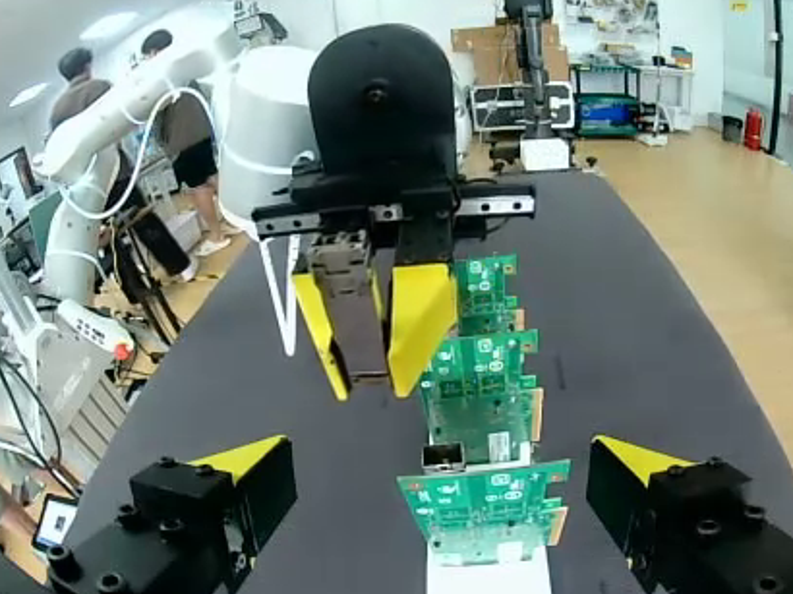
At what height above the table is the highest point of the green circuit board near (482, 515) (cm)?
14.0
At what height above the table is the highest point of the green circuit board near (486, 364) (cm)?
14.3
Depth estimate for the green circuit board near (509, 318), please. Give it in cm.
28.6
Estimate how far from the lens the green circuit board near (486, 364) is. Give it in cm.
20.9
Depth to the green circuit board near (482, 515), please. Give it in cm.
15.9
